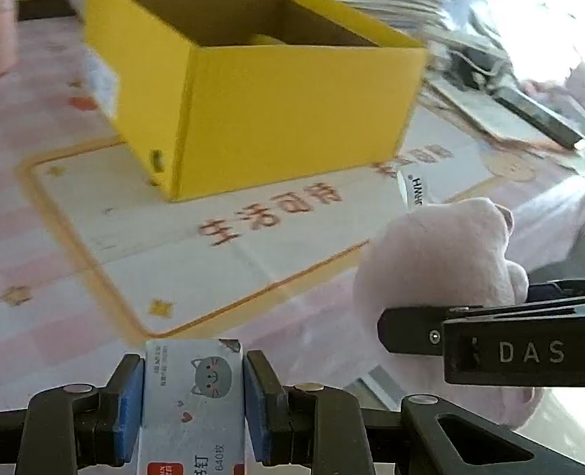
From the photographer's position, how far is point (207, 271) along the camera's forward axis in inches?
12.68

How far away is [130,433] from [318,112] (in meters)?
0.329

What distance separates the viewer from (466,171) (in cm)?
53.4

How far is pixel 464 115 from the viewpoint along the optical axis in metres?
0.665

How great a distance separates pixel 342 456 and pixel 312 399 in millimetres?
23

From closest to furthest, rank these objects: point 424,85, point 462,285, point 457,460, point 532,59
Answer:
1. point 457,460
2. point 462,285
3. point 424,85
4. point 532,59

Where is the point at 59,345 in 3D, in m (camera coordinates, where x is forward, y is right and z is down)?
(0.249, -0.120, 0.057)

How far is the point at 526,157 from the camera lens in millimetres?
623

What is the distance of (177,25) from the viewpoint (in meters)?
0.496

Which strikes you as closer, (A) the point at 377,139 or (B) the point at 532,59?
(A) the point at 377,139

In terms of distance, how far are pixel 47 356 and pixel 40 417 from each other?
7.23 inches

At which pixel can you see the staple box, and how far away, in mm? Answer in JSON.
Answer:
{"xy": [193, 422], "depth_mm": 120}

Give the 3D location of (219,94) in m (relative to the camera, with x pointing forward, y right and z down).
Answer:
(0.329, -0.045, -0.092)

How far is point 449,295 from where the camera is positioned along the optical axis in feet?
0.660

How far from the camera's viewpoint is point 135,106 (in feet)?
1.254

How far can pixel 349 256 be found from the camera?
37.1cm

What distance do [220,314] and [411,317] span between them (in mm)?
131

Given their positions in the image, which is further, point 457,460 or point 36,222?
point 36,222
